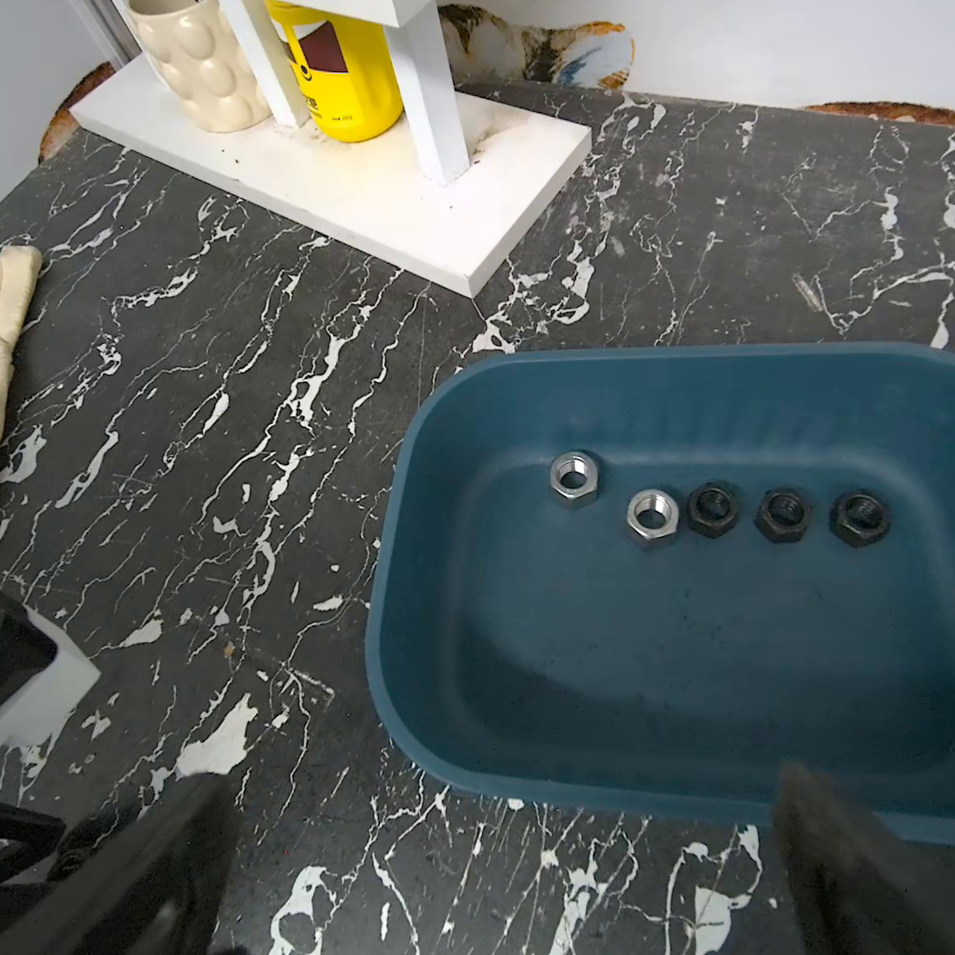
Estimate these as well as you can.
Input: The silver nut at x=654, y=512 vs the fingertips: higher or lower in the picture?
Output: Higher
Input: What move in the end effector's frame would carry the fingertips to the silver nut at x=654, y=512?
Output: 7.0 centimetres right, then 5.5 centimetres down, then 18.1 centimetres forward
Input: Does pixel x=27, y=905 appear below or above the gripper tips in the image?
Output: Below
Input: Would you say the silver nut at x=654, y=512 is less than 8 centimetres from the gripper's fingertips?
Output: No
